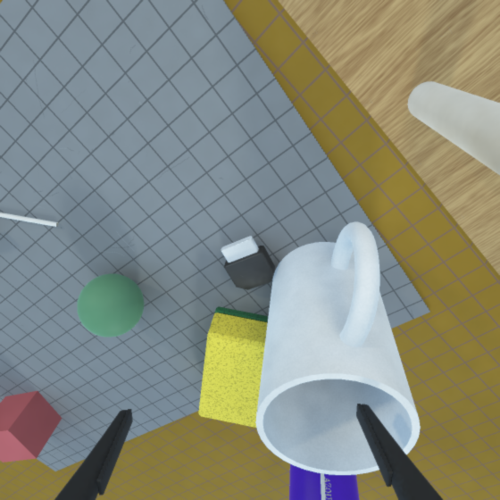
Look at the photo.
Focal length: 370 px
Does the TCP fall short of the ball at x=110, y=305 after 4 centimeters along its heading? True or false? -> True.
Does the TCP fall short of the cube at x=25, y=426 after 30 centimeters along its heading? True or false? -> False.
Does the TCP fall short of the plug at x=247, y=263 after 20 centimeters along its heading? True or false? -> False.
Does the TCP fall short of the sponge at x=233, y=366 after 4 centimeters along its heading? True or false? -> True.
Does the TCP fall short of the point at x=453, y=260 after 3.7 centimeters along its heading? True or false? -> True.
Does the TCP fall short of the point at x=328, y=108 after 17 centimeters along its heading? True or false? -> False.
